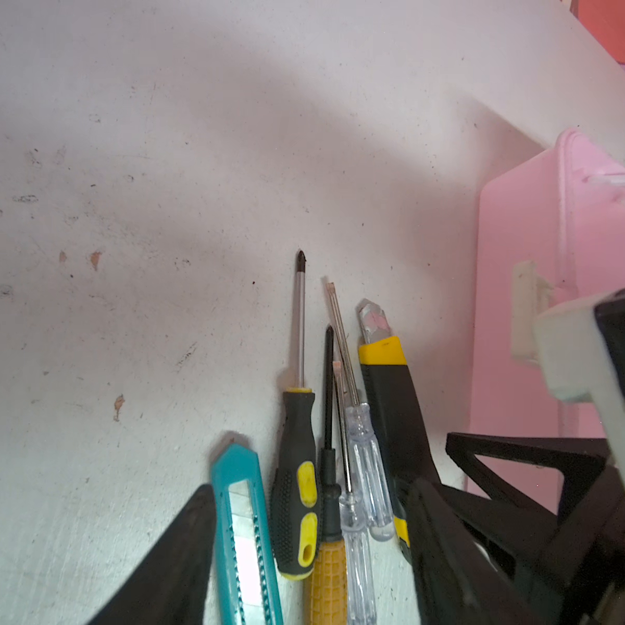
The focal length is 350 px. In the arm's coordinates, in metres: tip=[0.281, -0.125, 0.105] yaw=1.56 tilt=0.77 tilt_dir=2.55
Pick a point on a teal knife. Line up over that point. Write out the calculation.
Teal knife: pixel (244, 540)
Going straight down, the gripper lands at: (216, 441)
Error right in the picture ≈ 0.014 m
Error up in the picture ≈ -0.044 m
Picture right, in the arm's axes = (cos(yaw), sin(yaw)) = (cos(1.56), sin(1.56)) = (0.011, 1.000)
Picture up, in the arm's axes = (-sin(yaw), cos(yaw)) = (-1.000, 0.011)
Move = error right × picture right + error up × picture up = 0.014 × (0.011, 1.000) + (-0.044) × (-1.000, 0.011) = (0.044, 0.014) m
Target = tip + move = (0.281, -0.125) + (0.044, 0.014) = (0.325, -0.111) m
Distance to move = √(0.044² + 0.014²) = 0.046 m
Lined up to begin with (within 0.02 m)? 0.046 ≥ 0.02, so no
